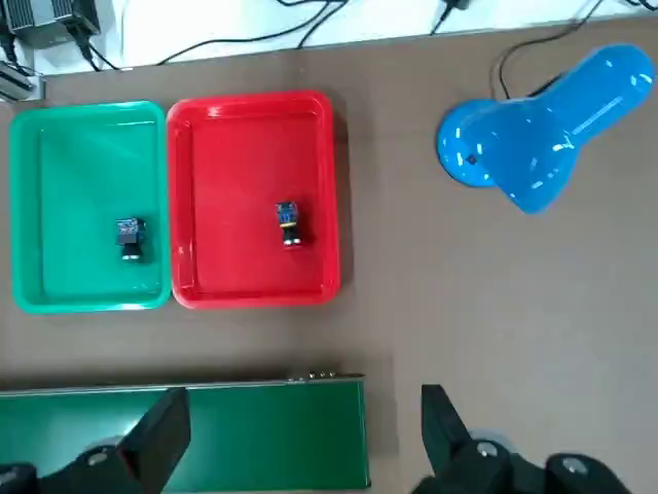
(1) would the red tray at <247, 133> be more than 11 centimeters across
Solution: yes
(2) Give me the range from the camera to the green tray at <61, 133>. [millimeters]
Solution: about 669 millimeters
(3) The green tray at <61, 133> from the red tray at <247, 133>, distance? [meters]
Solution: about 0.32 meters
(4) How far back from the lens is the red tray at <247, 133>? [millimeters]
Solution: about 651 millimeters
